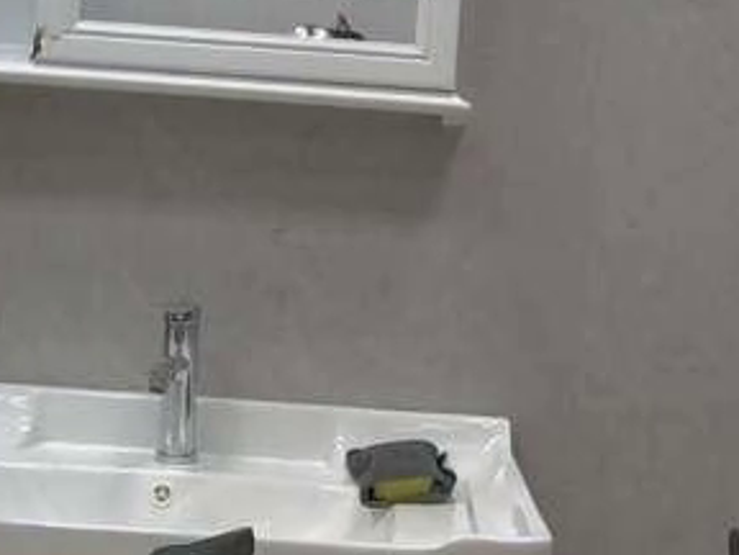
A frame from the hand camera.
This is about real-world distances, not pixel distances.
The distance separating the spot at [144, 253] and the spot at [260, 340] is roughly 0.18 m.
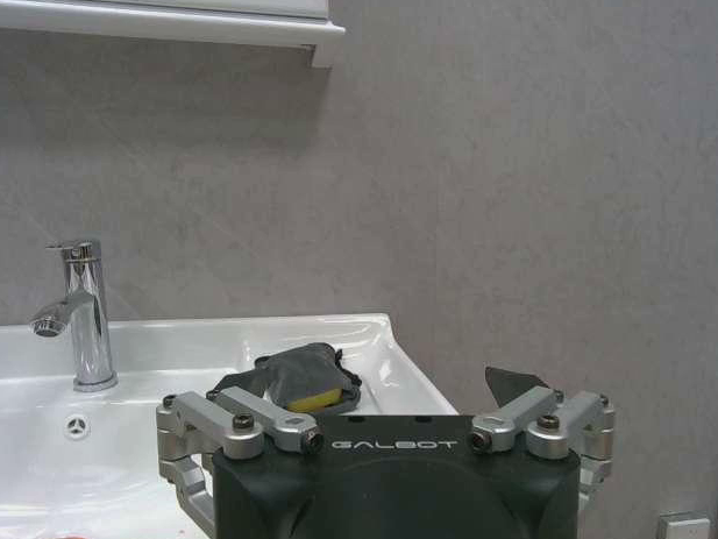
The distance separating the spot at [278, 314] and the spot at [639, 99] is roughly 0.68 m.
